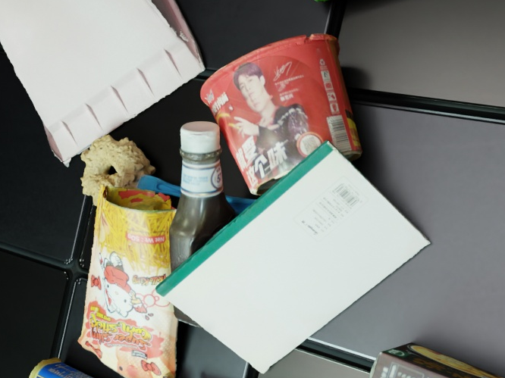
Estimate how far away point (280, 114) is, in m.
0.590
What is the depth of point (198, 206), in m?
0.644
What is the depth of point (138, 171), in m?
0.726
